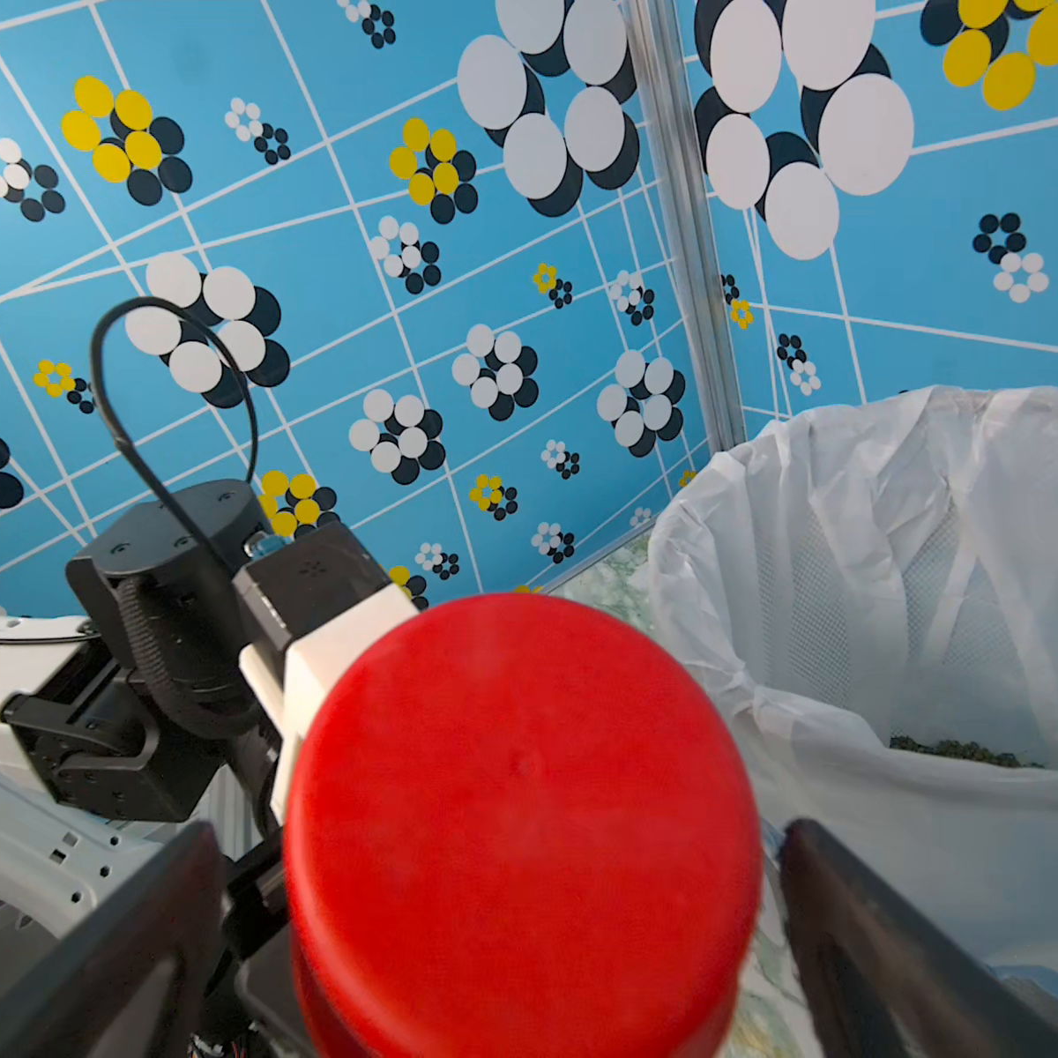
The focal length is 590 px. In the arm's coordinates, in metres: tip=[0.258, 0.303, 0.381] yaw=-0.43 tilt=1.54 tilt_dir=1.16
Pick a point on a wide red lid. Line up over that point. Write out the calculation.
Wide red lid: at (521, 825)
Going straight down, the gripper lands at: (489, 854)
Offset right in the picture ~ 0.012 m
Offset up in the picture ~ -0.012 m (as if seen from straight overhead; perspective puts the point's pixel above the landing spot)
Picture right, in the arm's axes = (cos(yaw), sin(yaw)) = (cos(-0.43), sin(-0.43)) = (0.909, -0.417)
Picture up, in the arm's axes = (-sin(yaw), cos(yaw)) = (0.417, 0.909)
Move = offset right * picture right + offset up * picture up = 0.012 * (0.909, -0.417) + (-0.012) * (0.417, 0.909) = (0.006, -0.016) m
Target = tip + move = (0.258, 0.303) + (0.006, -0.016) = (0.264, 0.287) m
Length of the move = sqrt(0.006**2 + (-0.016)**2) = 0.017 m
Lined up already (within 0.02 m)? 0.017 < 0.02, so yes
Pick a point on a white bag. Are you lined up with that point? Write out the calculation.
White bag: at (979, 596)
Going straight down, the gripper lands at: (489, 854)
Offset right in the picture ~ 0.235 m
Offset up in the picture ~ 0.229 m
Picture right, in the arm's axes = (cos(yaw), sin(yaw)) = (cos(-0.43), sin(-0.43)) = (0.909, -0.417)
Picture up, in the arm's axes = (-sin(yaw), cos(yaw)) = (0.417, 0.909)
Move = offset right * picture right + offset up * picture up = 0.235 * (0.909, -0.417) + 0.229 * (0.417, 0.909) = (0.309, 0.110) m
Target = tip + move = (0.258, 0.303) + (0.309, 0.110) = (0.567, 0.413) m
Length of the move = sqrt(0.309**2 + 0.110**2) = 0.328 m
Lined up (within 0.02 m)? 0.328 >= 0.02, so no
